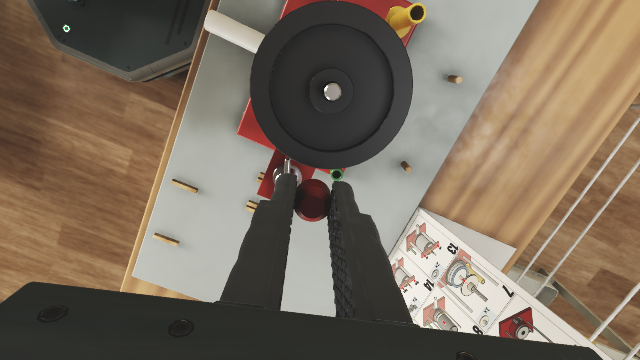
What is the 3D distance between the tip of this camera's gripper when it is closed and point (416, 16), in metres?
0.273

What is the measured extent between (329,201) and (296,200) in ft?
0.061

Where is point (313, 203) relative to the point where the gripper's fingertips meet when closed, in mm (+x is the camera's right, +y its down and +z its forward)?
(1, 3, -17)

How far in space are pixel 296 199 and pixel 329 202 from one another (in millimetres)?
19

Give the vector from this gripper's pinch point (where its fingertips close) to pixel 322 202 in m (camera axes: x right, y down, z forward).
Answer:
(0.006, 0.003, -0.017)

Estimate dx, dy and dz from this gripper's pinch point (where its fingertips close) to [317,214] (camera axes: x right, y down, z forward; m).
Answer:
(0.003, 0.010, -0.015)

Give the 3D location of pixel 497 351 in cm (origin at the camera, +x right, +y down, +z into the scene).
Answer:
(3.9, 3.8, 7.5)

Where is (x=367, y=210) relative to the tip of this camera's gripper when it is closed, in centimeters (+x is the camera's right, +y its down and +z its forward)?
(8.0, 3.9, 33.3)

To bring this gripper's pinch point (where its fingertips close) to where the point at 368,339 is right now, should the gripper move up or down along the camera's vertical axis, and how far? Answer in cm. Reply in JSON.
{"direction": "down", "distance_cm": 2.4}

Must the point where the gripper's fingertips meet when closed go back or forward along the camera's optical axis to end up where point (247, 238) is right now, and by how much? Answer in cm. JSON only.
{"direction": "back", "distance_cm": 8.4}

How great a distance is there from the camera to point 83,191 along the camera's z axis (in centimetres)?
140.6

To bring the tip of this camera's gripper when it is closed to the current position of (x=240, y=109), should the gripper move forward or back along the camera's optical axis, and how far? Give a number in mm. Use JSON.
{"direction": "forward", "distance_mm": 279}

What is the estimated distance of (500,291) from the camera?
0.428 m

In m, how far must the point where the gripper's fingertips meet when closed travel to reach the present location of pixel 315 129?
0.044

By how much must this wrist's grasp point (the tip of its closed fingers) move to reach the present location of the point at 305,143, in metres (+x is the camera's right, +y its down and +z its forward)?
(-0.005, -0.034, 0.016)

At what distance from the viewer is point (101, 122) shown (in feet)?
4.314

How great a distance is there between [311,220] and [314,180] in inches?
0.93

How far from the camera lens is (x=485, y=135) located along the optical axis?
51.6cm

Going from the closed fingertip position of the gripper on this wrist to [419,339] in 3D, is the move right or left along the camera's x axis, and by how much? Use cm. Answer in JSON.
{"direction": "right", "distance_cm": 2.6}

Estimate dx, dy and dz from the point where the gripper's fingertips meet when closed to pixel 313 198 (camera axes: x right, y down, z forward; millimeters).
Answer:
(1, 1, -18)
